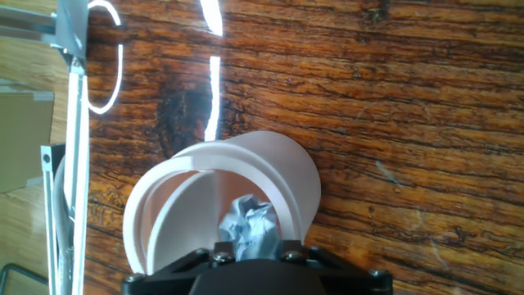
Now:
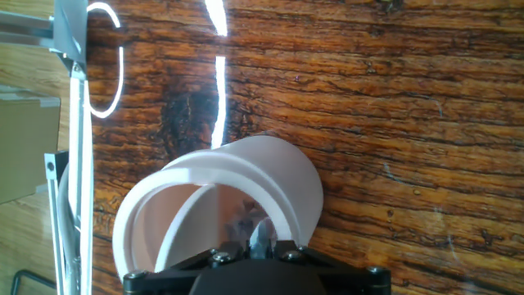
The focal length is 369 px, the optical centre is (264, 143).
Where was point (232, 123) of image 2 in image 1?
[225, 121]
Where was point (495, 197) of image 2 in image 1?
[469, 196]
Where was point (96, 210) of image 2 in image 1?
[90, 201]
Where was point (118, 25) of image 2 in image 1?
[118, 24]
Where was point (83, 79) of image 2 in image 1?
[82, 75]
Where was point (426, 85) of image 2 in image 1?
[408, 90]
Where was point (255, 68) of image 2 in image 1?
[249, 69]
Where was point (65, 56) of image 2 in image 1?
[65, 51]
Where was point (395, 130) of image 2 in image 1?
[377, 132]
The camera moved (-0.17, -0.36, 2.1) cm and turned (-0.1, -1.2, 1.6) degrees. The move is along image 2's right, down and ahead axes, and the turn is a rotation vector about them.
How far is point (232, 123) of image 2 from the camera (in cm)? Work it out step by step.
Match in image 1: (225, 121)
Lens distortion: small
Corrected for the turn = (225, 121) rotated by (0.1, 1.2, -1.6) degrees = (232, 121)
Disparity in y = 121 - 123 = -2 px, too small to triangulate
Depth by eye ≈ 40.9 cm
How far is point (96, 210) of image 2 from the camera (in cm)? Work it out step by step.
Match in image 1: (90, 201)
Lens distortion: small
Corrected for the turn = (90, 201) rotated by (0.1, 1.2, -1.6) degrees = (101, 204)
Disparity in y = 204 - 210 = -6 px, too small to triangulate
Depth by eye ≈ 49.1 cm
